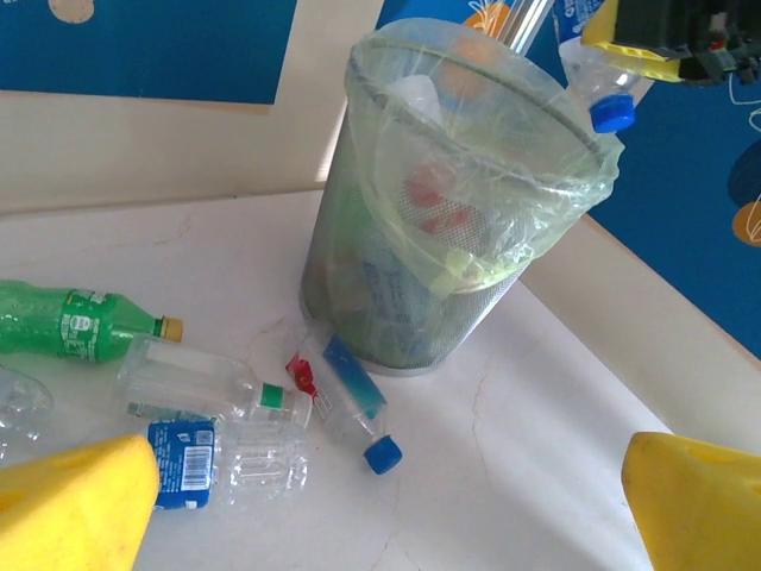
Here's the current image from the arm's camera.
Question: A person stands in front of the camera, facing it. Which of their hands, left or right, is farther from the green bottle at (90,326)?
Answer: Left

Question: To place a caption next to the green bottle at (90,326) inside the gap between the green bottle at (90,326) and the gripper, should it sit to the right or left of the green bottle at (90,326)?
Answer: Right

